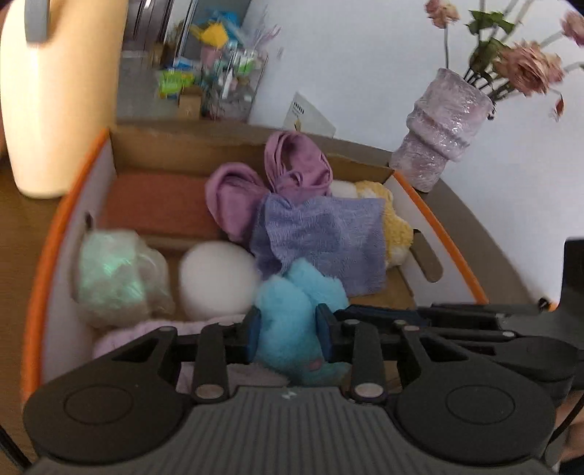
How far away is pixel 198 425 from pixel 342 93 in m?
1.17

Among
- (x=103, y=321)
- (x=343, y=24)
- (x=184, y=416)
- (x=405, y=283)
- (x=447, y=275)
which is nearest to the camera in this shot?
(x=184, y=416)

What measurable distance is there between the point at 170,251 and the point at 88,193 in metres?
0.07

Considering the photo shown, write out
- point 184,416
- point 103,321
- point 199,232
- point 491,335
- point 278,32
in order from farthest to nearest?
point 278,32 → point 199,232 → point 103,321 → point 491,335 → point 184,416

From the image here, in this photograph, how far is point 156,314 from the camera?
147 mm

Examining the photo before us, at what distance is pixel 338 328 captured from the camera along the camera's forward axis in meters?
0.10

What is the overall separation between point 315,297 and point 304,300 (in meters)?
0.01

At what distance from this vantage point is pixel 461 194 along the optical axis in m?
0.60

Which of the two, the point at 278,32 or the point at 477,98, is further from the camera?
the point at 278,32

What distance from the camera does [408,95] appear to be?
74.0 centimetres

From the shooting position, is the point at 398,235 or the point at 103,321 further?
the point at 398,235

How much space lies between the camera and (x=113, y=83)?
0.643 feet

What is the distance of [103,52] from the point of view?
15.2 centimetres

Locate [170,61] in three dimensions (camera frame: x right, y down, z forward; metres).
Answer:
(-1.394, -2.030, 2.433)

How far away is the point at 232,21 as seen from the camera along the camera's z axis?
1.67m

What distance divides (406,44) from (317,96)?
52.5cm

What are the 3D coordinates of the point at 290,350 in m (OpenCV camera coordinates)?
(-0.001, 0.060, 0.137)

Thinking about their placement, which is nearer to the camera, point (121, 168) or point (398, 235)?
point (121, 168)

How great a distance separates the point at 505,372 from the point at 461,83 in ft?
1.57

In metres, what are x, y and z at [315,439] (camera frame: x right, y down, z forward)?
(0.004, 0.037, 0.040)

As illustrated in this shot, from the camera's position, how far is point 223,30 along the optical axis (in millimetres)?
1725

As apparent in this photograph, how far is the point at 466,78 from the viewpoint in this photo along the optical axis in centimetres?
34.3

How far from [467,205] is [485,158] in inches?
5.20
